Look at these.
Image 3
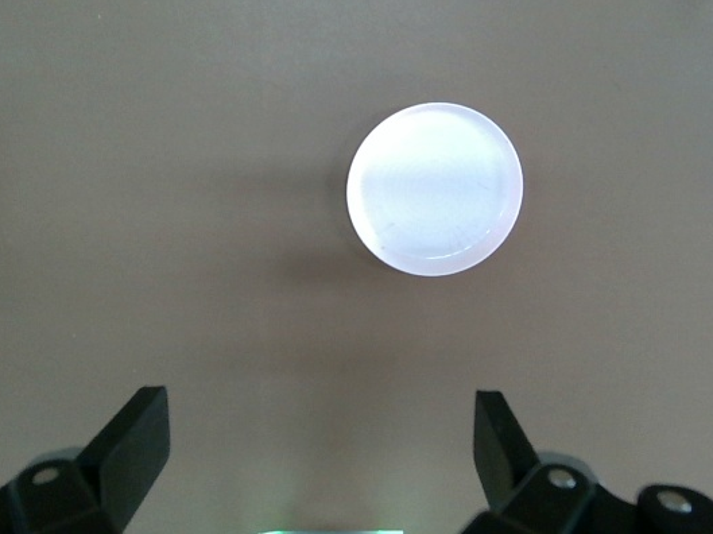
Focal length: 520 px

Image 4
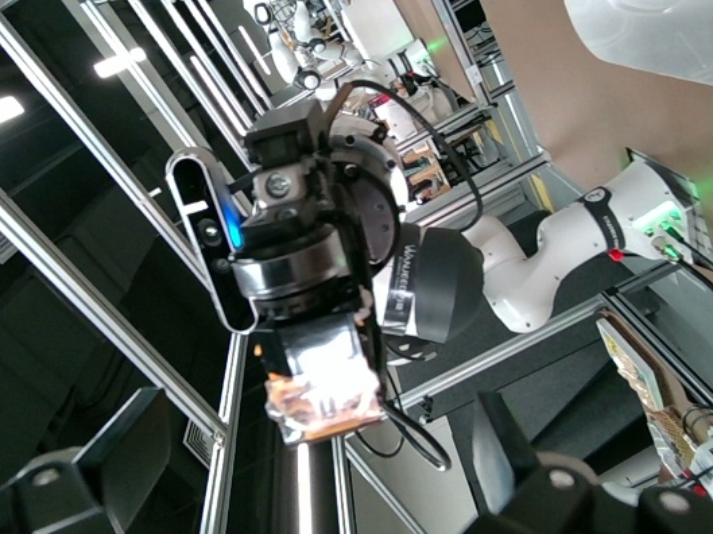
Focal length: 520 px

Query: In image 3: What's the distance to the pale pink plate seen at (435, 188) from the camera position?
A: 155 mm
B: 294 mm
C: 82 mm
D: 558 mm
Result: D: 558 mm
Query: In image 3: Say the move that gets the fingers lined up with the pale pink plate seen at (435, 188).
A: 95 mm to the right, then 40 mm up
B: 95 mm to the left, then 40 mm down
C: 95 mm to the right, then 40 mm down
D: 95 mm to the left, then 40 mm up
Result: A: 95 mm to the right, then 40 mm up
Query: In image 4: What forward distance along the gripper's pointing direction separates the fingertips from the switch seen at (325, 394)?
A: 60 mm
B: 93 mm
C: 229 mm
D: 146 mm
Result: B: 93 mm
